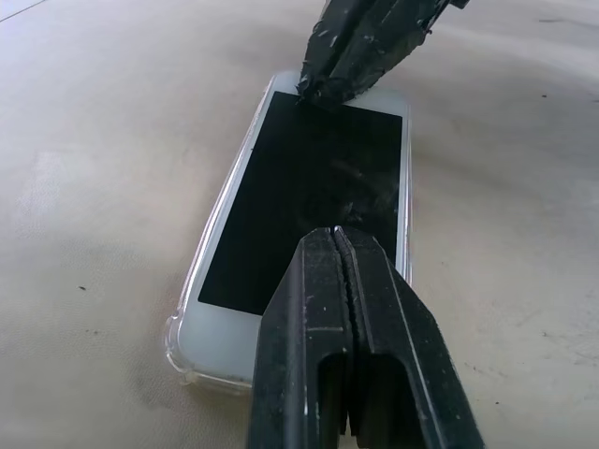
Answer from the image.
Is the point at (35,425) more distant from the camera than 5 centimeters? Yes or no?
Yes
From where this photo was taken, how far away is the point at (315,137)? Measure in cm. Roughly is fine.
13 centimeters
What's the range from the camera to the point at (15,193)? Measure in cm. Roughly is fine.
11 centimeters
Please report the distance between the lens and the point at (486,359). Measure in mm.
95 millimeters
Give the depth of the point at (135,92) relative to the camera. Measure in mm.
145 millimeters
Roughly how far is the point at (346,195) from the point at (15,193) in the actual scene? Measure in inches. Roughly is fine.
4 inches
